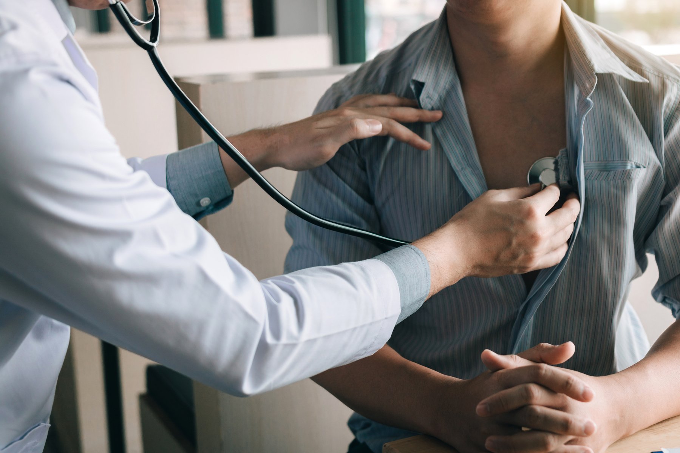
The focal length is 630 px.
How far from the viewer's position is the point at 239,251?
53.2 inches

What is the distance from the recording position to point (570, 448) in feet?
2.39

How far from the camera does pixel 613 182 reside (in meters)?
0.97

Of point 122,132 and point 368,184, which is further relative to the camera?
point 122,132

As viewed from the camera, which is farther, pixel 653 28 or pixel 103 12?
pixel 103 12

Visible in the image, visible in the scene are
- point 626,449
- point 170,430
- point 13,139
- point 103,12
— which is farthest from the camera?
point 103,12

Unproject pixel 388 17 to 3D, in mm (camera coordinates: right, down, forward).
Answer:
(335, -1433, 4285)

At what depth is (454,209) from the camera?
1.04 meters

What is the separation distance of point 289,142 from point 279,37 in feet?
5.29

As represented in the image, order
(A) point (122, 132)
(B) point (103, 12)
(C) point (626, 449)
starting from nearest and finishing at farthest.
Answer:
(C) point (626, 449)
(A) point (122, 132)
(B) point (103, 12)

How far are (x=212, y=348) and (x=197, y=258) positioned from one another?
0.30 ft

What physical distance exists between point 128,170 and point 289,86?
756 millimetres

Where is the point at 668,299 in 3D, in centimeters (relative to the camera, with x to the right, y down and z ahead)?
(53, 12, 101)

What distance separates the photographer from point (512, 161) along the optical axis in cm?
104

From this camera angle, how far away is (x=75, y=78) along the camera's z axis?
630 millimetres

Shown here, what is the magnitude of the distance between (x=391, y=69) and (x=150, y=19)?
0.43 m

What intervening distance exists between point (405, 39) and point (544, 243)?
0.52 metres

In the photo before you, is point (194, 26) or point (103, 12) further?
point (194, 26)

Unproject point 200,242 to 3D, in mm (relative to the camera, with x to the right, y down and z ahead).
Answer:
(-150, 17, 674)

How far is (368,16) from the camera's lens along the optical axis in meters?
4.05

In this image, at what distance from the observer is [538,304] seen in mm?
978

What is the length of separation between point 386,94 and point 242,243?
48cm

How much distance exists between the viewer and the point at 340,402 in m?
1.52
